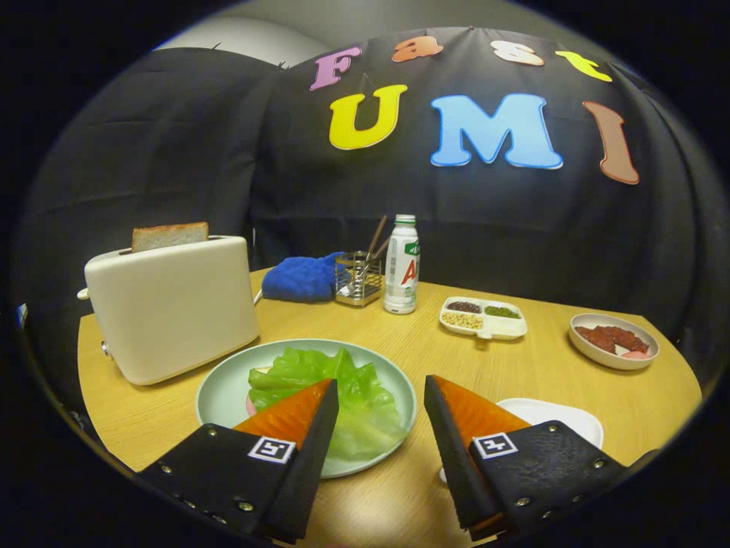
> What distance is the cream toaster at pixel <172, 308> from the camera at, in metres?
0.209 metres
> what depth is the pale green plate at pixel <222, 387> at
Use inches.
8.0 inches
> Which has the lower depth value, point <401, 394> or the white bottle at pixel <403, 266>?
Point <401, 394>
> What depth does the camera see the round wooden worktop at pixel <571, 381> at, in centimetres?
21.1 centimetres
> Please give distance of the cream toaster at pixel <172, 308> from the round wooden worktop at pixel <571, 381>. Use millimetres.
495 millimetres
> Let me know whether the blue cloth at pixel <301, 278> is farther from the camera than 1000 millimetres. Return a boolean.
False
